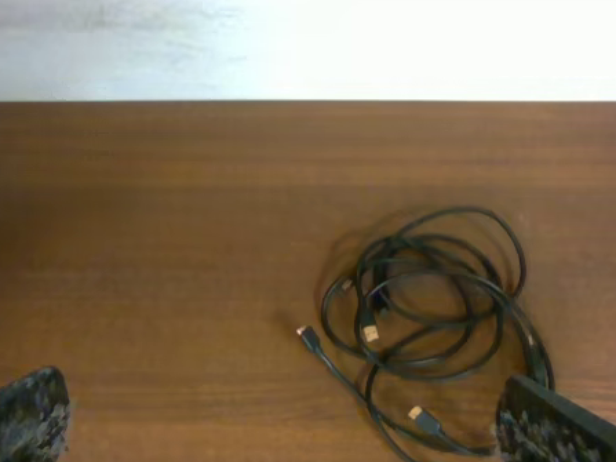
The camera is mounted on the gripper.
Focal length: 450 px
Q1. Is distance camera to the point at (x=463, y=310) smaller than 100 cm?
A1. Yep

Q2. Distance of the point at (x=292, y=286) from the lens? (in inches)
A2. About 19.3 in

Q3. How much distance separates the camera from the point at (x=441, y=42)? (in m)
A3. About 0.559 m

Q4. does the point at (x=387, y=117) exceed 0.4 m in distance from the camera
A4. Yep

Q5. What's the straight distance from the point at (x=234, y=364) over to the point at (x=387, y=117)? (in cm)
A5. About 38.5 cm

